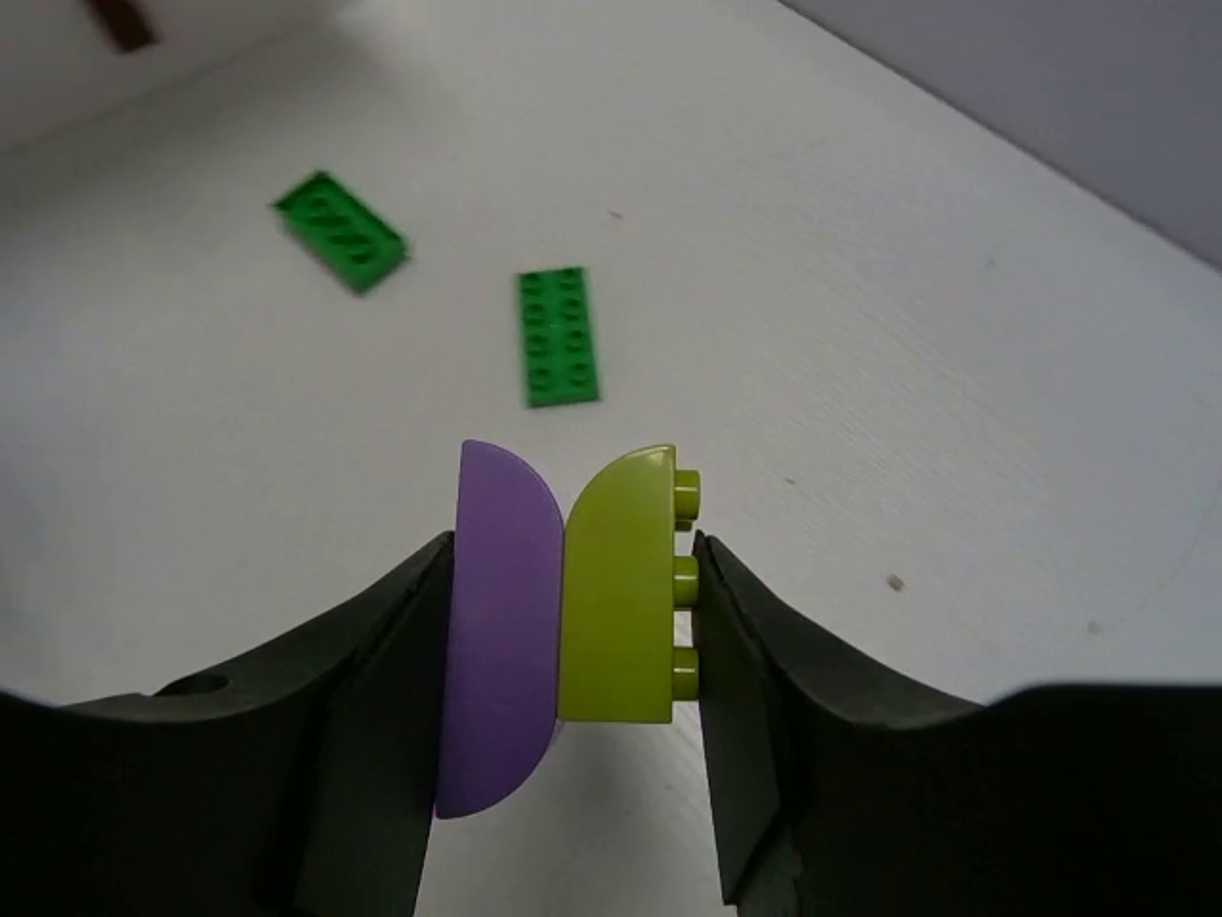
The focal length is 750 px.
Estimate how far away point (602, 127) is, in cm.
37.7
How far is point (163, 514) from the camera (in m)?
0.304
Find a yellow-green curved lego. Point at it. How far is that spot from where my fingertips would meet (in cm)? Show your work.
Where the fingertips would meet: at (579, 553), depth: about 14.9 cm
Yellow-green curved lego: at (625, 669), depth: about 12.3 cm
Forward = object depth - fingertip depth = 12.3 - 14.9 = -2.6 cm
Right of the fingertips: about 0.9 cm
Down from the fingertips: about 1.6 cm
Distance = sqrt(forward^2 + right^2 + down^2) = sqrt((-2.6)^2 + 0.9^2 + 1.6^2) = 3.2 cm
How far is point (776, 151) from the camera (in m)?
0.368
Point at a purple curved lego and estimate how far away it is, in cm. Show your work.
Position in the image: (503, 663)
Edges: (493, 803), (517, 458)
Size in pixels = sqrt((517 - 493)^2 + (803 - 458)^2) = 346 px
Physical size: about 5.7 cm
Distance from the camera = focal length * physical size / size in pixels = 750 * 5.7 / 346 = 12.4 cm
